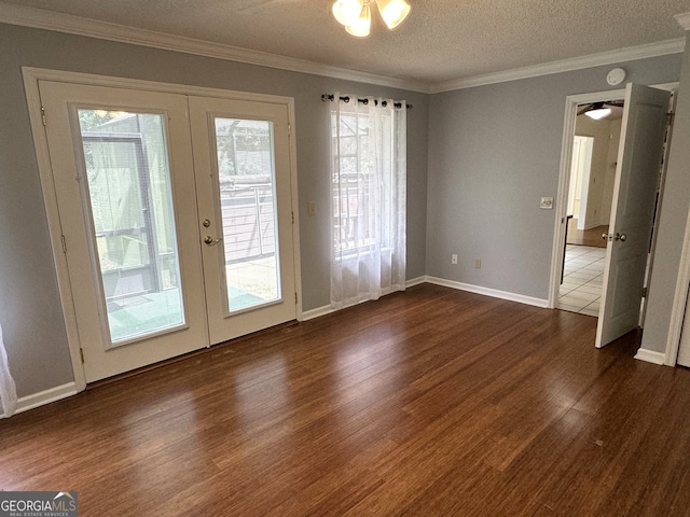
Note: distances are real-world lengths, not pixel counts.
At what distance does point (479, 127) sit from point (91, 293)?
13.2 feet

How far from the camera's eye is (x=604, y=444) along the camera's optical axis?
2158 mm

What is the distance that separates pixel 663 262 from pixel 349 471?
2.68m

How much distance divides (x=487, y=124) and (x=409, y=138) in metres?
0.87

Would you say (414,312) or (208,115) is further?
(414,312)

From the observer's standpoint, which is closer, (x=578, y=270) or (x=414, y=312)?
(x=414, y=312)

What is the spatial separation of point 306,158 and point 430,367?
214 centimetres

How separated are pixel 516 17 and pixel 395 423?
2629mm

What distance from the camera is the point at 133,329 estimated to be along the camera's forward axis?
9.76 ft

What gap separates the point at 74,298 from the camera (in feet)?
8.73

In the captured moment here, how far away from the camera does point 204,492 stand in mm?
1880

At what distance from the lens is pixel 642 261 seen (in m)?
3.48

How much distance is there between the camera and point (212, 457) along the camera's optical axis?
2113mm

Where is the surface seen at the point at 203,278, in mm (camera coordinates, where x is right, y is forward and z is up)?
(-1138, 3254, -160)

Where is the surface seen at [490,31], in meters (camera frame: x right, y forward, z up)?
(1.01, 2.83, 1.59)

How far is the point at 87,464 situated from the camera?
2072 millimetres

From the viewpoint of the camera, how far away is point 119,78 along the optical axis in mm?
2656

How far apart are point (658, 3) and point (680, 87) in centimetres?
66

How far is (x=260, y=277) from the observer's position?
365cm

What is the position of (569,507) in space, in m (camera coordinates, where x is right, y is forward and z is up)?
(0.98, 1.76, -1.09)

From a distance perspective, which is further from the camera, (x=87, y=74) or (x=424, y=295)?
(x=424, y=295)

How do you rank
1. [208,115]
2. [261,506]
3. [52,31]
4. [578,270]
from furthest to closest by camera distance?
[578,270] > [208,115] > [52,31] > [261,506]

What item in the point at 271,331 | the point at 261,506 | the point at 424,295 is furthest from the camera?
the point at 424,295
